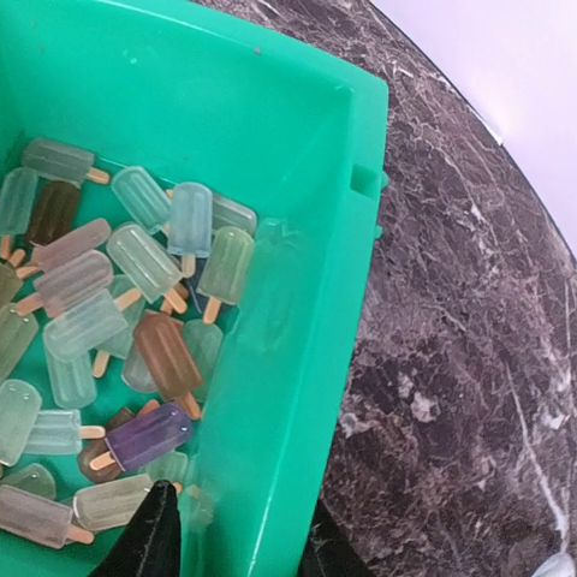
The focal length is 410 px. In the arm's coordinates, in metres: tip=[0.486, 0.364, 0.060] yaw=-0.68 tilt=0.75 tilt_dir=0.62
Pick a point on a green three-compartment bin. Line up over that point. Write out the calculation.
Green three-compartment bin: pixel (177, 89)
Going straight down, the gripper lands at: (230, 498)
Gap right in the image ≈ -0.019 m
Gap up in the image ≈ 0.104 m
Image right, in the arm's axes = (cos(yaw), sin(yaw)) = (cos(-0.68), sin(-0.68)) = (0.778, -0.629)
Image up, in the arm's axes = (-sin(yaw), cos(yaw)) = (0.629, 0.778)
Move = gap right × image right + gap up × image up = -0.019 × (0.778, -0.629) + 0.104 × (0.629, 0.778) = (0.051, 0.093) m
New position = tip + move = (0.486, 0.364) + (0.051, 0.093) = (0.537, 0.457) m
Distance to move = √(0.051² + 0.093²) = 0.106 m
Lined up before moving (within 0.02 m)? 0.106 ≥ 0.02, so no
